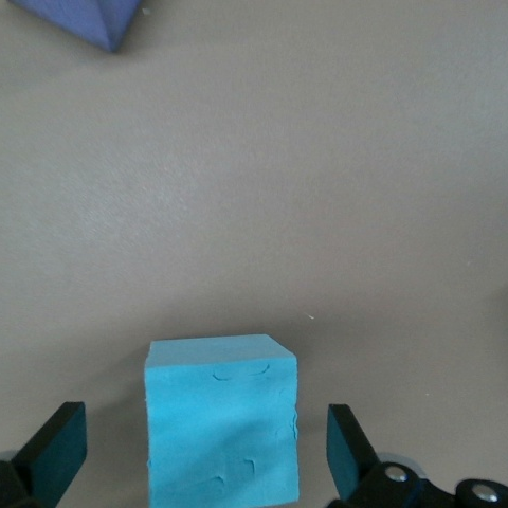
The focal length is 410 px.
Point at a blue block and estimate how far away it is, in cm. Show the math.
Pixel: (220, 392)
Edges: (149, 422), (296, 421)
Apparent span = √((296 - 149)² + (422 - 421)²) = 147 px
Physical span ≈ 5.7 cm
Distance = focal length × physical span / apparent span = 410 × 5.7 / 147 = 15.9 cm
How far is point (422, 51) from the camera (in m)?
0.238
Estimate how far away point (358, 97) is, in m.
0.231
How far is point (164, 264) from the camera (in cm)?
21.4
